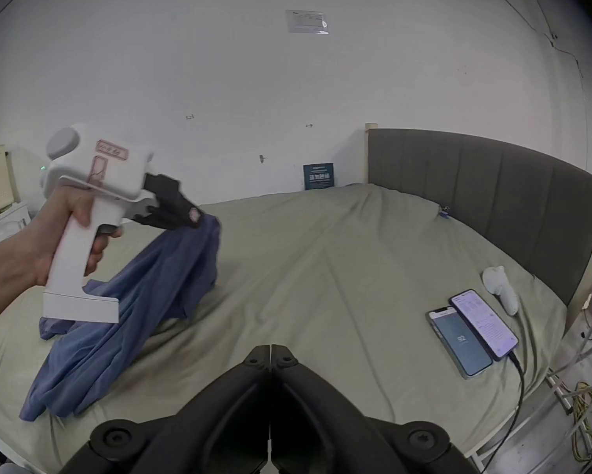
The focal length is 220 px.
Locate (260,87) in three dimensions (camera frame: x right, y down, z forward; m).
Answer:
(-0.159, -0.773, 0.974)

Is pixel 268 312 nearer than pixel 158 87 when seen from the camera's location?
Yes

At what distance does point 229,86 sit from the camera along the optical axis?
3.065ft

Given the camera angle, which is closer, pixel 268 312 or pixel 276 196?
pixel 268 312

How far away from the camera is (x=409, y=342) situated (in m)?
0.30

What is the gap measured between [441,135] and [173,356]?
955mm

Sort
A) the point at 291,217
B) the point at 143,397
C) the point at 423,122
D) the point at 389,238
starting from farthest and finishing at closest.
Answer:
the point at 423,122, the point at 291,217, the point at 389,238, the point at 143,397

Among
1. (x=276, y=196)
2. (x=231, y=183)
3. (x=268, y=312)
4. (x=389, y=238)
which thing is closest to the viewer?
(x=268, y=312)

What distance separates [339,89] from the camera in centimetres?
106.2

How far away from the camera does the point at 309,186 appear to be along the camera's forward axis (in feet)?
4.09

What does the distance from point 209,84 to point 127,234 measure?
82.9 cm

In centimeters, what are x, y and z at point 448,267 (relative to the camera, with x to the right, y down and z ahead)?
(36.0, 6.4, 44.3)

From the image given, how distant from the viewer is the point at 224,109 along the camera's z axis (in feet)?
3.21

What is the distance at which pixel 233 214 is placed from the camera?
2.801ft

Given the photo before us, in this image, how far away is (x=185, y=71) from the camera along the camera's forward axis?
2.755 feet

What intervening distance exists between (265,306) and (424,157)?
773 mm

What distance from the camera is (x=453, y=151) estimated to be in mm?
584

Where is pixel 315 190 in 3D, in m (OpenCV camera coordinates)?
(0.101, -0.241, 1.136)

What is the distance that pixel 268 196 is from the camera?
1.11 meters

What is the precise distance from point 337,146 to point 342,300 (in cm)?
102.9

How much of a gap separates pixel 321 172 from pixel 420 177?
0.58 meters

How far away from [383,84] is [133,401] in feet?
5.42

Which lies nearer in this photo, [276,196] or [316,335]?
[316,335]
